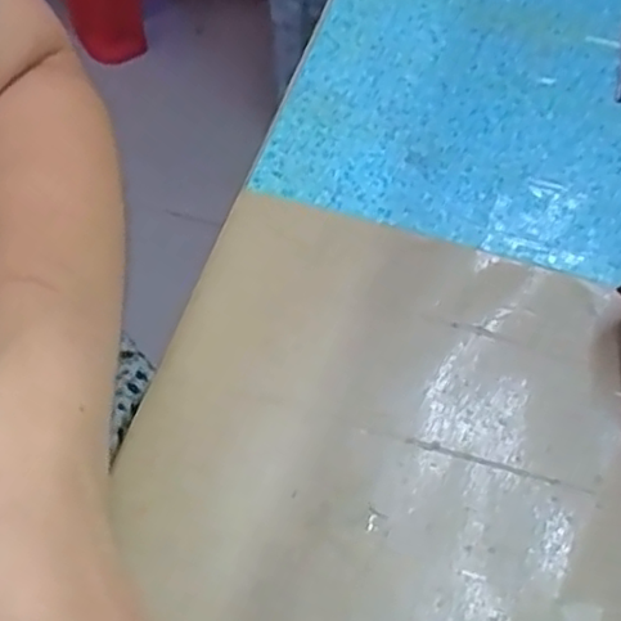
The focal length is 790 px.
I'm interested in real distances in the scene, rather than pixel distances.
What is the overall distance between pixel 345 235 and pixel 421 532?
0.125 meters

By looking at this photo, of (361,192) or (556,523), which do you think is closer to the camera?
(556,523)

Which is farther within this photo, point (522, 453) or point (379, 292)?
point (379, 292)

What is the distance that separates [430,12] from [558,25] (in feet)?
0.201

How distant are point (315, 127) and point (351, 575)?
19.4cm

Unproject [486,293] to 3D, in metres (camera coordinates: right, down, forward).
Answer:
(0.069, -0.006, 0.308)

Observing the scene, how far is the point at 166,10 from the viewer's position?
1639 millimetres

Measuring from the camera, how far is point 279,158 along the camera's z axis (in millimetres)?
348

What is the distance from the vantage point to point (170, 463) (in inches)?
10.73

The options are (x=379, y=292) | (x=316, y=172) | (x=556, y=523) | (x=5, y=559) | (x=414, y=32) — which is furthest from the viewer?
(x=414, y=32)

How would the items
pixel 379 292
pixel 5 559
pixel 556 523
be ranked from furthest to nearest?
pixel 379 292, pixel 556 523, pixel 5 559

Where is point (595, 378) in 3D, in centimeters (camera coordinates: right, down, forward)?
(10.8, 2.6, 29.4)

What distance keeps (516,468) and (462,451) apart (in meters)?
0.020

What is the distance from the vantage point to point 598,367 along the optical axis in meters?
0.296

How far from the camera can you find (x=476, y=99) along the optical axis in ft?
1.174

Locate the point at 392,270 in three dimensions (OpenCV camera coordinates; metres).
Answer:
(0.033, -0.015, 0.314)

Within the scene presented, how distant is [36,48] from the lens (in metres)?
0.305

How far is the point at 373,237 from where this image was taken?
325 mm

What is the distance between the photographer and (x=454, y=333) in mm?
299

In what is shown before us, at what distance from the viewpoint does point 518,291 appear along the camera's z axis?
0.311 metres

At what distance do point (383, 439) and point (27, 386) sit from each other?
13.3 cm

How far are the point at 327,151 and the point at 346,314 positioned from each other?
83 millimetres

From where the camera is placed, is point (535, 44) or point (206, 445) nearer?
point (206, 445)
